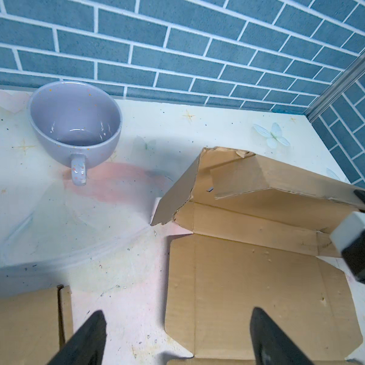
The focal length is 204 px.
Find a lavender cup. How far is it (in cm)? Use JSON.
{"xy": [76, 126], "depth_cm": 34.6}
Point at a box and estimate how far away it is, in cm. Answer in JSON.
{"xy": [239, 284], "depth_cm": 33.1}
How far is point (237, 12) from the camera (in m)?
0.388
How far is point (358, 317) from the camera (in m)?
0.383
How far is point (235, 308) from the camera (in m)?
0.311
